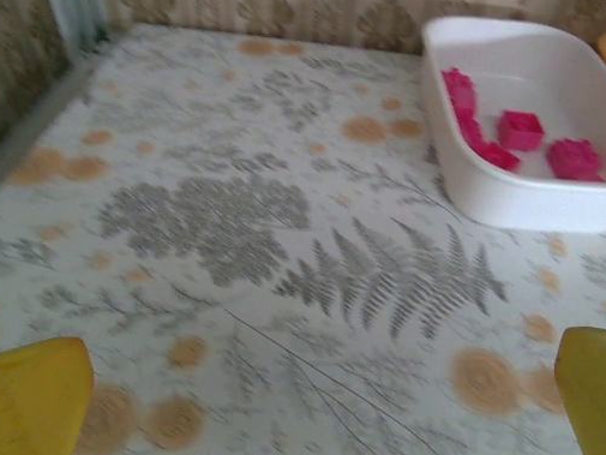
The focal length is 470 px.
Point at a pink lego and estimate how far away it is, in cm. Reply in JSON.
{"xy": [519, 127], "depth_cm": 41.4}
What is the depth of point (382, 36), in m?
0.551
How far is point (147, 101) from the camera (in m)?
0.447
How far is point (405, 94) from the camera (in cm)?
48.5
